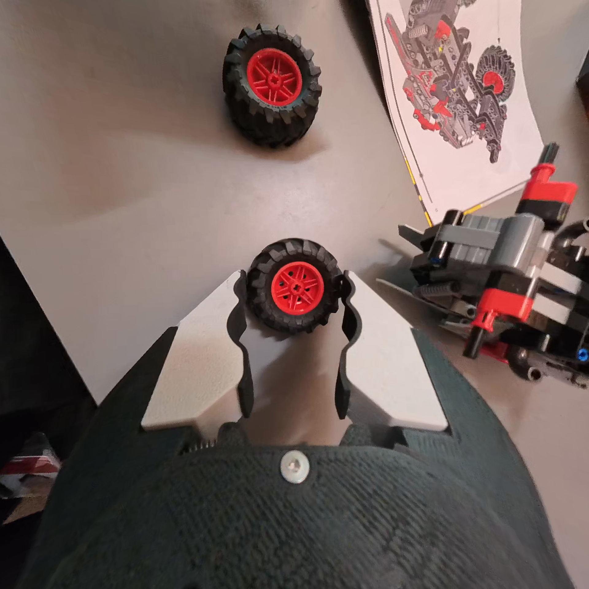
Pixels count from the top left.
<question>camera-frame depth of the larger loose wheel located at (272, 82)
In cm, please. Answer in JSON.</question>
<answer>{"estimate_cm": 14.1}</answer>
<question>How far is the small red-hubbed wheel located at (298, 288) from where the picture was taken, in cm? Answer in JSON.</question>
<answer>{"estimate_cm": 14.6}</answer>
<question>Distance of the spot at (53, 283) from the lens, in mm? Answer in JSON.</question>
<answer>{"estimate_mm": 135}</answer>
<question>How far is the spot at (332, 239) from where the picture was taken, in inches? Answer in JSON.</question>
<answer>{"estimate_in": 6.7}</answer>
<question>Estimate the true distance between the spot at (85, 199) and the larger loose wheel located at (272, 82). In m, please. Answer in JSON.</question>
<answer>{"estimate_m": 0.124}</answer>
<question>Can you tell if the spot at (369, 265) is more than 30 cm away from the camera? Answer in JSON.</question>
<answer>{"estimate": false}</answer>
